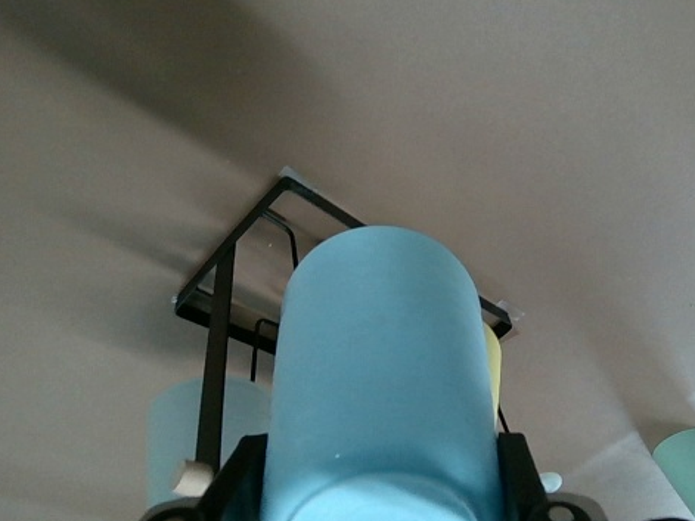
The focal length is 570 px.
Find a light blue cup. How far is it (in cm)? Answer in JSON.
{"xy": [381, 498], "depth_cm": 12.6}
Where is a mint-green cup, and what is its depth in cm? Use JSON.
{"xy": [689, 458], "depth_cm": 64.5}
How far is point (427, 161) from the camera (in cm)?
37.6
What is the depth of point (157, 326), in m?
0.417
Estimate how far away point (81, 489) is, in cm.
51.5
